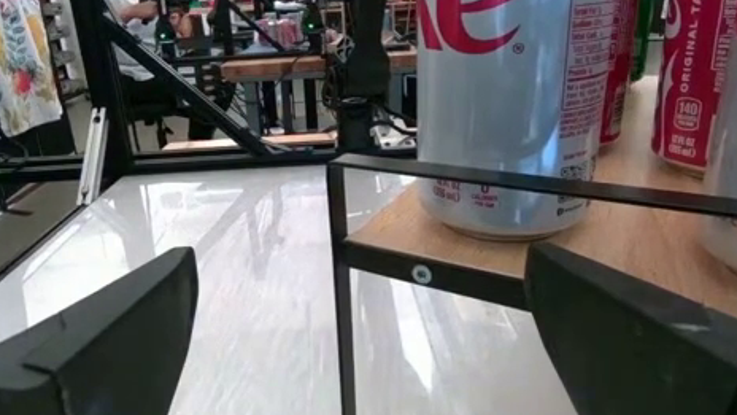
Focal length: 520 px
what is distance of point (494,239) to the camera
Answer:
7.6in.
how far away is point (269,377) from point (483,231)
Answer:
9.2in.
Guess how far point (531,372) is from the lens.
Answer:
14.3in.
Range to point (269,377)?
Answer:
14.3in.
